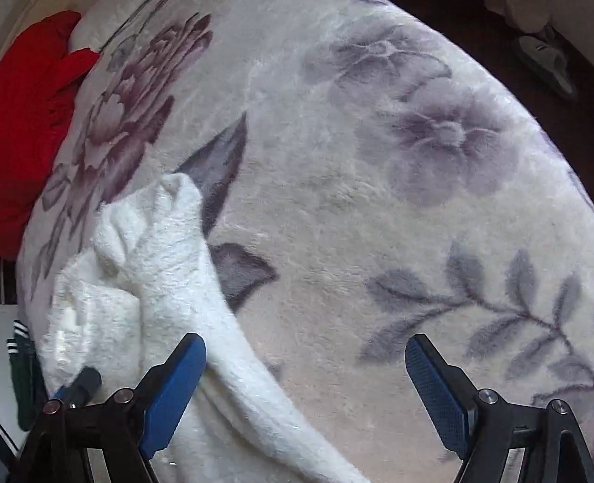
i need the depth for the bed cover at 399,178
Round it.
19 cm.
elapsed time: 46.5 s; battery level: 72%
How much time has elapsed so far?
So far, 46.5 seconds have elapsed.
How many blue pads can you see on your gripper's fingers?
There are two blue pads on the fingers.
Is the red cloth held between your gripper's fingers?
No, it's off in the corner.
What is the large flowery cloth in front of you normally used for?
Covering a bed
